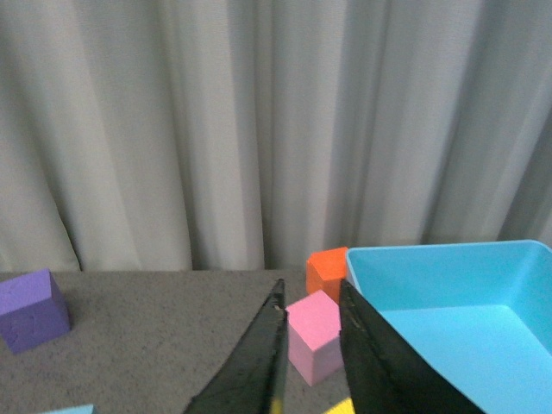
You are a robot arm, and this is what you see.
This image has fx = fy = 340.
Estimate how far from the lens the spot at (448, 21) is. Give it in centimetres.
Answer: The camera is 36.9 centimetres from the spot at (448, 21).
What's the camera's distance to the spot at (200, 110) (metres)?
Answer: About 0.423 metres.
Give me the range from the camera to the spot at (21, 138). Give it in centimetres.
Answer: The spot at (21, 138) sits about 41.7 centimetres away.
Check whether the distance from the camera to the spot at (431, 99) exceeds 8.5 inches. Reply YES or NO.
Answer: YES
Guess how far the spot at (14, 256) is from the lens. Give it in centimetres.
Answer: 49.5 centimetres, roughly.
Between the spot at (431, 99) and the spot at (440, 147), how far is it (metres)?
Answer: It comes to 0.063 metres.
